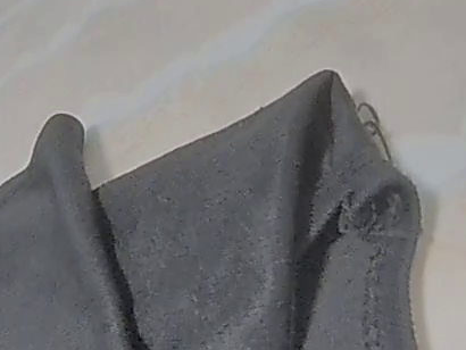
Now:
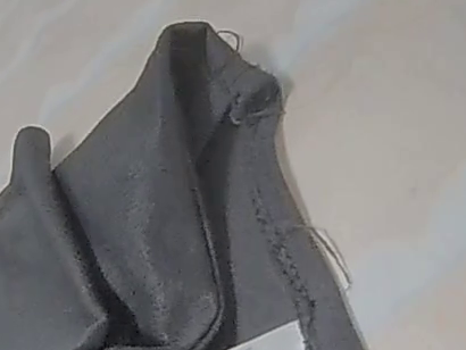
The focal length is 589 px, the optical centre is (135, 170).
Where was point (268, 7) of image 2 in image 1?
[426, 86]
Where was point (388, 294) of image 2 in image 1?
out of view
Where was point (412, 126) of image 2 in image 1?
out of view
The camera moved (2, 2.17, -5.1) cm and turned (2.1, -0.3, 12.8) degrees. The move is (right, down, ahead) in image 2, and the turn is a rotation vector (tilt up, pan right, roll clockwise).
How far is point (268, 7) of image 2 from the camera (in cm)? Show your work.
In image 1: (426, 86)
Lens distortion: too large to triangulate
Depth ~ 17.7 cm
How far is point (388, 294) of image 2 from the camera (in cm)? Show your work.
In image 1: out of view, so can't triangulate
Depth ~ 11.0 cm
